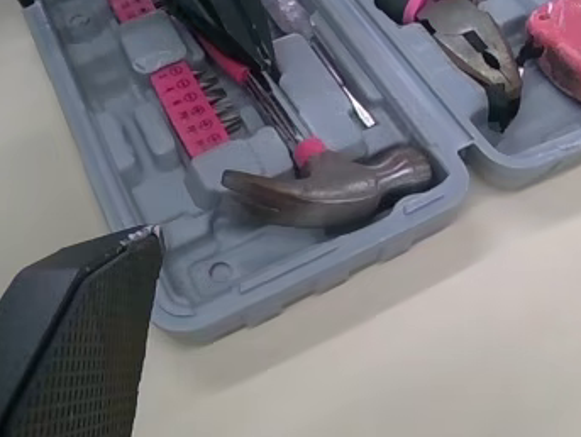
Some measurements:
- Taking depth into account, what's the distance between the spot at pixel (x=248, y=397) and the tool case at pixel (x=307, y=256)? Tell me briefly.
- Roughly 4.9cm in a straight line.
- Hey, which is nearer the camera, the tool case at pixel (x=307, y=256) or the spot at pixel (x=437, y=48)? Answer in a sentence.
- It's the tool case at pixel (x=307, y=256).
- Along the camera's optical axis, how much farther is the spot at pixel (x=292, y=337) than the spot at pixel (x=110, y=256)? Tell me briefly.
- 14.4cm, approximately.
